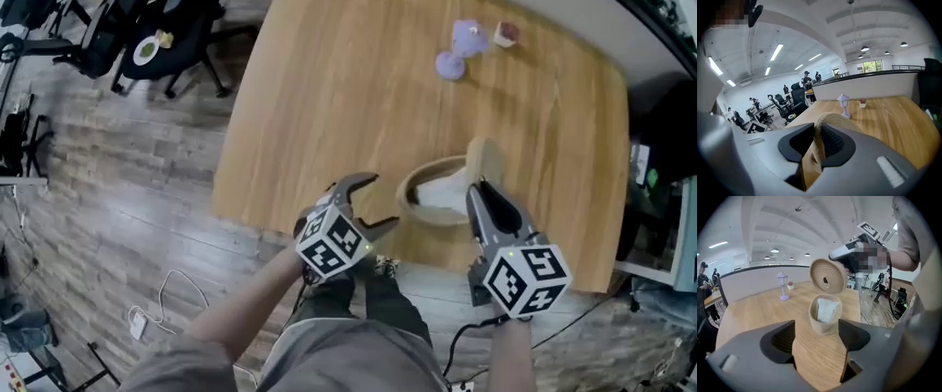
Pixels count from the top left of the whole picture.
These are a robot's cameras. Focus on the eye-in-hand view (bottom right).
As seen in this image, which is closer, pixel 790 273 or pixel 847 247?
pixel 847 247

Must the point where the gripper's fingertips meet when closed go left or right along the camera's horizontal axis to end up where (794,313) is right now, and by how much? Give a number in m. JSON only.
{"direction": "left", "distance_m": 0.129}

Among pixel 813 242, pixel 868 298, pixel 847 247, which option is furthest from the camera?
pixel 813 242

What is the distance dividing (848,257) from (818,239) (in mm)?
6089

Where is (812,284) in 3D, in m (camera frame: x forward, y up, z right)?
(0.812, 0.125, -0.093)

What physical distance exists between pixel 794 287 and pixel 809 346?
0.607 metres

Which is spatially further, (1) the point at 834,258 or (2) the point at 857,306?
(2) the point at 857,306

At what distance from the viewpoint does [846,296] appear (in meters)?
0.510

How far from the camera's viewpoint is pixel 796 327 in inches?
7.90

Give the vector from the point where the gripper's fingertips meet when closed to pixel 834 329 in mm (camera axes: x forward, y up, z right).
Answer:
(77, -76, 49)

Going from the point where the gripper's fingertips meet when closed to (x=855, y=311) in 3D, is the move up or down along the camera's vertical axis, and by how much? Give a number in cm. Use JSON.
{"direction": "down", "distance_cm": 5.8}

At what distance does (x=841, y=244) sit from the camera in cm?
417.7

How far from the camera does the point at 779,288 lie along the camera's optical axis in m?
0.589

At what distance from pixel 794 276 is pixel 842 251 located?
77.2 cm

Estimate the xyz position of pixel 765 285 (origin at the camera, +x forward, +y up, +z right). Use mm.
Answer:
(485, 77, -566)

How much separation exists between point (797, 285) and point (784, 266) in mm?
294

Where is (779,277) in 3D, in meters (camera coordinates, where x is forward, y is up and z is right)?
(0.308, 0.101, -0.239)

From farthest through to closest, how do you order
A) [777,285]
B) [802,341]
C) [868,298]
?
1. [868,298]
2. [777,285]
3. [802,341]

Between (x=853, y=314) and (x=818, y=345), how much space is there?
250 millimetres

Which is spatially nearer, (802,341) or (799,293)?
(802,341)

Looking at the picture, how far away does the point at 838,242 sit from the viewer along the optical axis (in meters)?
4.204

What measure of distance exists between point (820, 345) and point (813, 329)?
68mm

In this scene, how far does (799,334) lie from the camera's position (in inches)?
6.97

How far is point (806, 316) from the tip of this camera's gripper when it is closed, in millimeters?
175

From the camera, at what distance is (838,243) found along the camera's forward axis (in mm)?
4245

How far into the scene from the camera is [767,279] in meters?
0.485

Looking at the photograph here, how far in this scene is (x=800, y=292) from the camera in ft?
1.766
